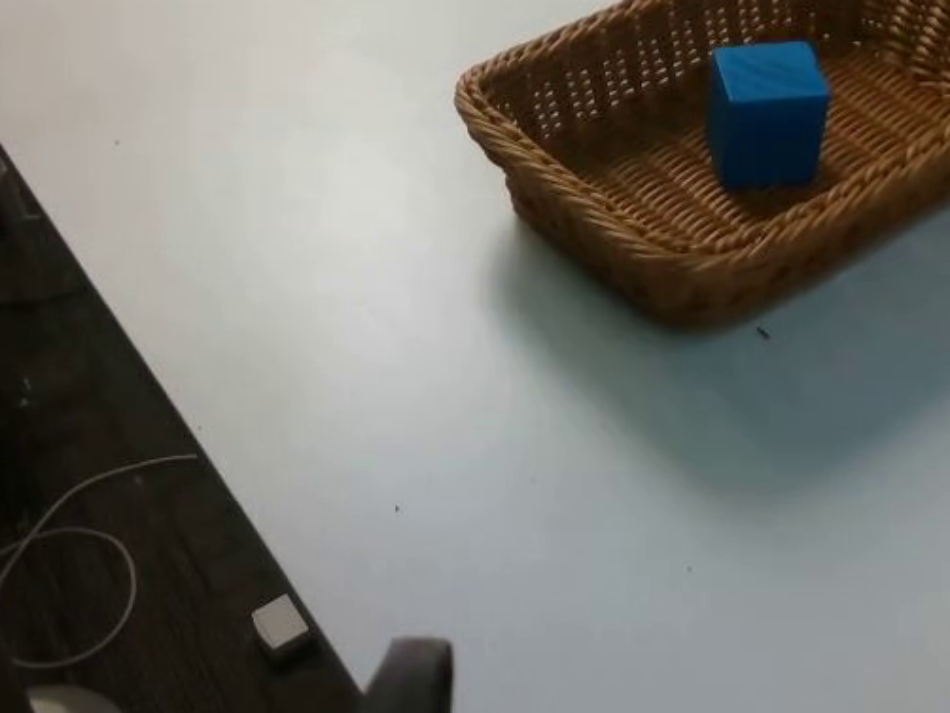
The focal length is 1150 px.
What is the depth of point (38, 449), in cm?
157.4
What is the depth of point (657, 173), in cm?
61.8
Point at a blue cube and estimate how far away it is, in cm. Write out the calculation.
Location: (771, 95)
Opposite edges: (769, 44), (769, 184)
Apparent size = 184 - 44 = 140 px
Physical size ~ 7.0 cm
Depth = focal length * physical size / apparent size = 1150 * 7.0 / 140 = 57.5 cm
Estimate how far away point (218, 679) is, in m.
1.32
